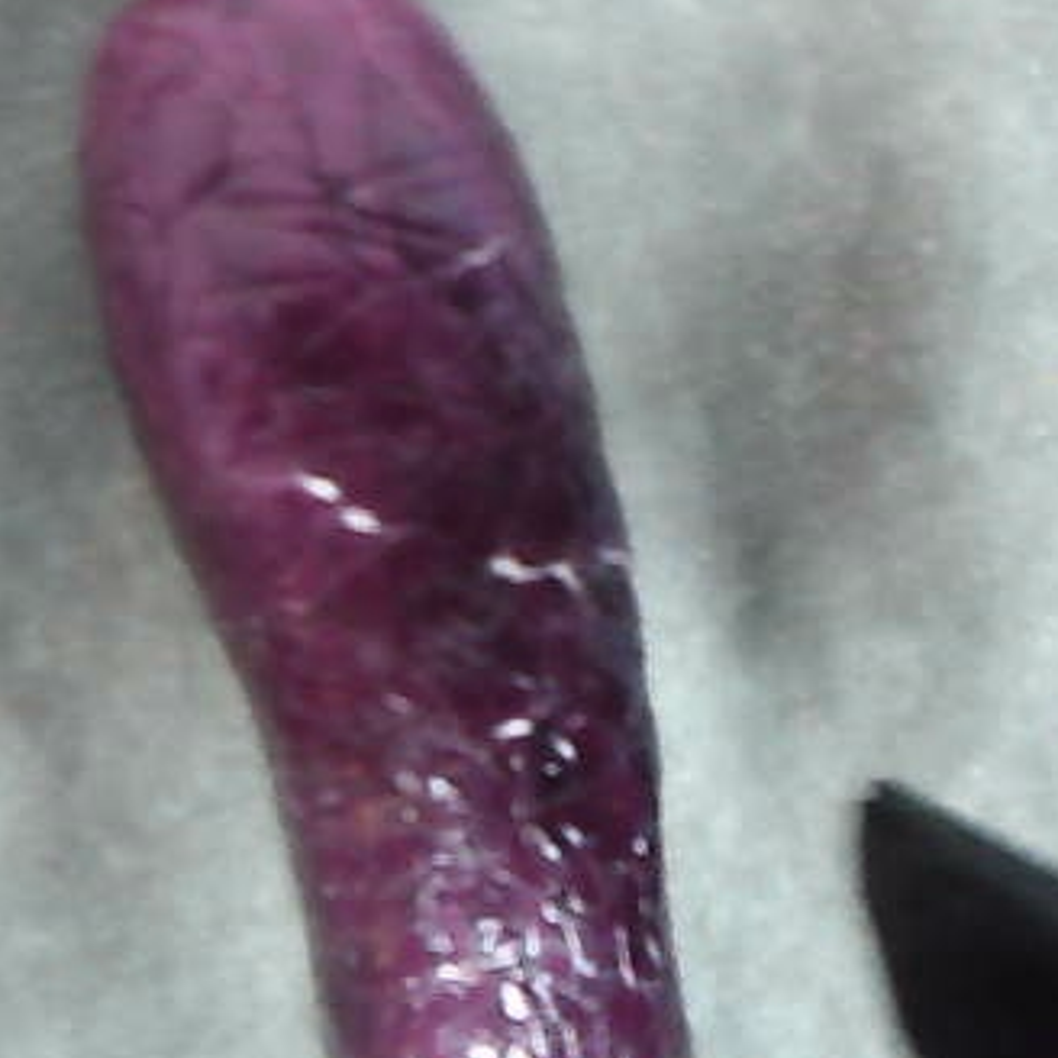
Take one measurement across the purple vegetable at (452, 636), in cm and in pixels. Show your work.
True size: about 3.4 cm
Edge pixels: (248, 692), (631, 588)
Apparent size = sqrt((631 - 248)^2 + (692 - 588)^2) = 397 px
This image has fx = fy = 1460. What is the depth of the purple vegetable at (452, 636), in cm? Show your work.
Depth = focal length * true size / apparent size = 1460 * 3.4 / 397 = 12.5 cm
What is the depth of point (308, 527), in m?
0.115
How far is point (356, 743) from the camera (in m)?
0.117
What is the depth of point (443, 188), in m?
0.118
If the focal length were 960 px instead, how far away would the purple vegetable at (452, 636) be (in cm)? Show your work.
Depth = focal length * true size / apparent size = 960 * 3.4 / 397 = 8.2 cm
